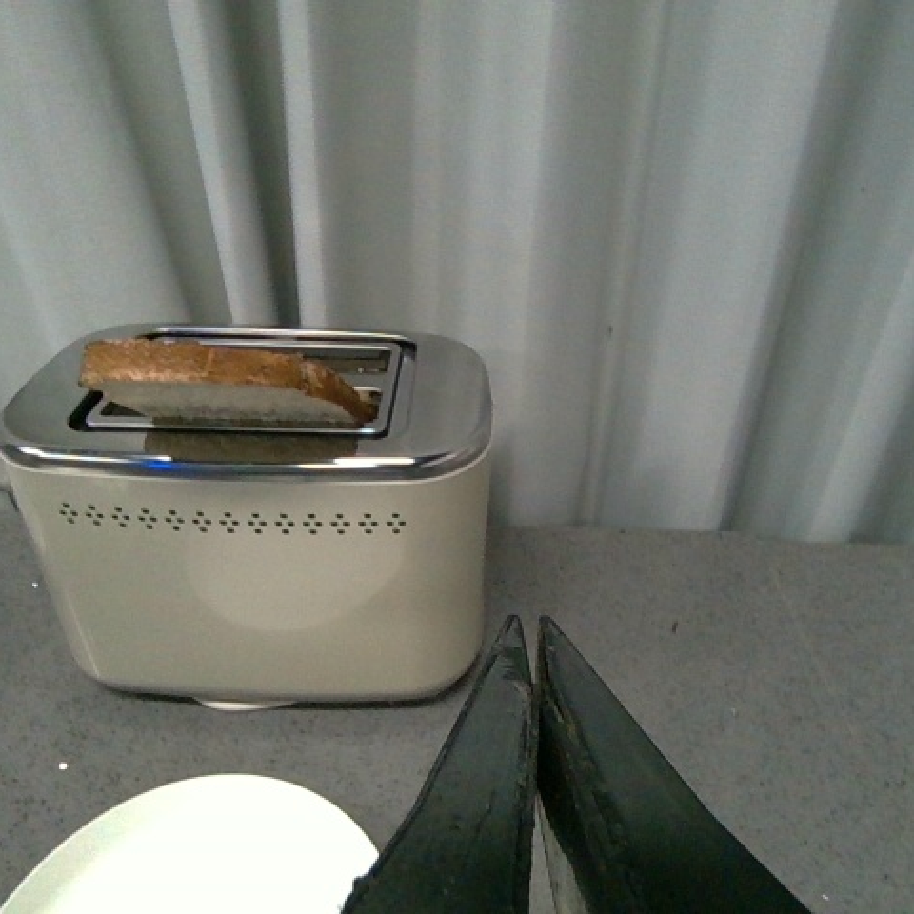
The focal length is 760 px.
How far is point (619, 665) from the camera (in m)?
0.486
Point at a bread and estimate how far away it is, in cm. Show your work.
Location: (181, 381)
Edges: (80, 376), (352, 389)
Span in the image = √((352 − 80)² + (389 − 376)²) = 272 px
Actual span ≈ 11.0 cm
Distance from the camera = focal length × actual span / span in the image = 760 × 11.0 / 272 = 30.7 cm
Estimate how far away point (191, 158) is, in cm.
48.9
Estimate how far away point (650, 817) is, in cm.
6.6
